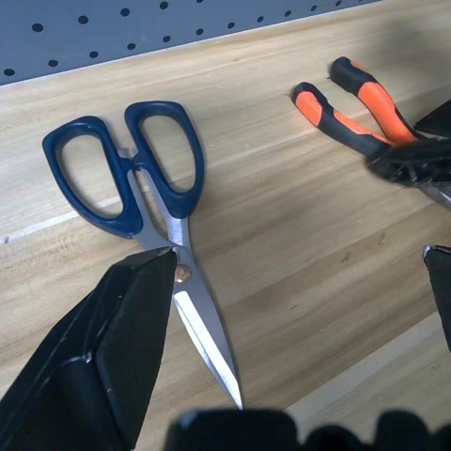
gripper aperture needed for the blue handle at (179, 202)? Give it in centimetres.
4
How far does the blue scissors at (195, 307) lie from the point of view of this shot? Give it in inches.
7
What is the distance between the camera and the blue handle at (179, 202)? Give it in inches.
8
